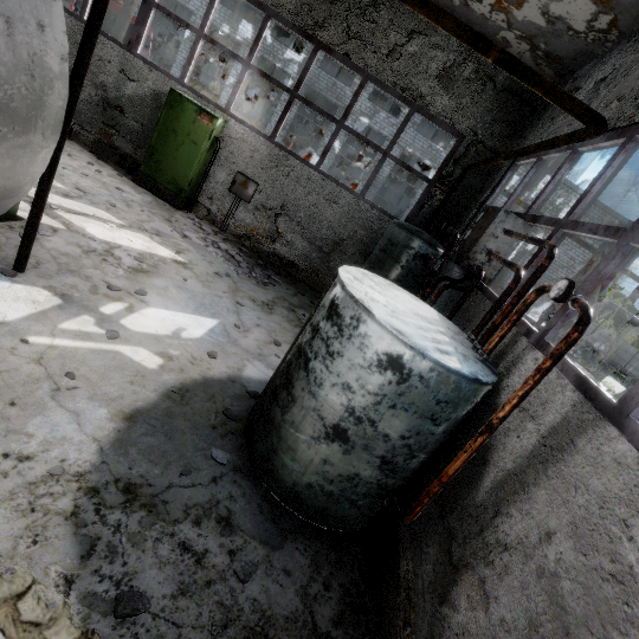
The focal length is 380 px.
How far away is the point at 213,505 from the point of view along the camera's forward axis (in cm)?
350

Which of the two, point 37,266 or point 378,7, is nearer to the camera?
point 37,266

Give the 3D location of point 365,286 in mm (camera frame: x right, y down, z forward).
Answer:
(481, -345, 3910)

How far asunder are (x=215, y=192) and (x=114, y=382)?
7.14m

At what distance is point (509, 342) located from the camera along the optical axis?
3964 millimetres

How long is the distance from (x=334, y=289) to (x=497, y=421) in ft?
6.08

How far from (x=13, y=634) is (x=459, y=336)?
4223mm

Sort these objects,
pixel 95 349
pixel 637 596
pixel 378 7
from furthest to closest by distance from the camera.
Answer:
pixel 378 7
pixel 95 349
pixel 637 596

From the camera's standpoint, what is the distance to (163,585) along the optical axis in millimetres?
2805

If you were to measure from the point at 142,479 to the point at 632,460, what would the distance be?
11.7ft

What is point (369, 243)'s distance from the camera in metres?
9.73

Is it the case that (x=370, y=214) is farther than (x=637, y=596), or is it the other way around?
(x=370, y=214)

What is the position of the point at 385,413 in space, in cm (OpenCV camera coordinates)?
(59, 82, 335)

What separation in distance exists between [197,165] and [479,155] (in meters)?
6.83

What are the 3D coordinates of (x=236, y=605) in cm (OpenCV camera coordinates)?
(-62, 213, 293)

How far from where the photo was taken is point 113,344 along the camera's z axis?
4532mm

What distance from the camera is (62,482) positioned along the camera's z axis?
303 cm

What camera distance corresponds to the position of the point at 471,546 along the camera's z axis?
9.51 ft

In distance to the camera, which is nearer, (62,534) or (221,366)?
(62,534)

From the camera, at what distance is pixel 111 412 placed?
12.4 feet

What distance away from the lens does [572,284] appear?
2991mm

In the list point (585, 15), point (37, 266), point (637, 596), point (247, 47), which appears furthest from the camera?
point (247, 47)

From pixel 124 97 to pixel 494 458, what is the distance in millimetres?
11272
